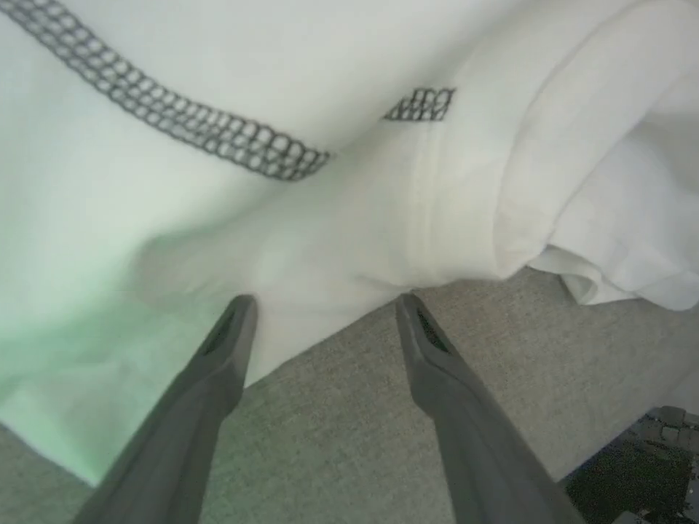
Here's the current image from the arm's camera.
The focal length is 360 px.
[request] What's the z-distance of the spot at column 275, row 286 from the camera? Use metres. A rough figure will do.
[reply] 0.10 metres
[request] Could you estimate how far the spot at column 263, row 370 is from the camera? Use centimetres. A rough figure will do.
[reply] 11 centimetres
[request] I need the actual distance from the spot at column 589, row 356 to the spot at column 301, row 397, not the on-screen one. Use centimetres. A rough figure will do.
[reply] 11 centimetres
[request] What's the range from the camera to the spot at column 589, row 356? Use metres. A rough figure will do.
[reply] 0.15 metres
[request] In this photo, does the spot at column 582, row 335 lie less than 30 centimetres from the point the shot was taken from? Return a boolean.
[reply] true
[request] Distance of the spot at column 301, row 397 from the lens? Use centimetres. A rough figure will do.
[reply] 11 centimetres
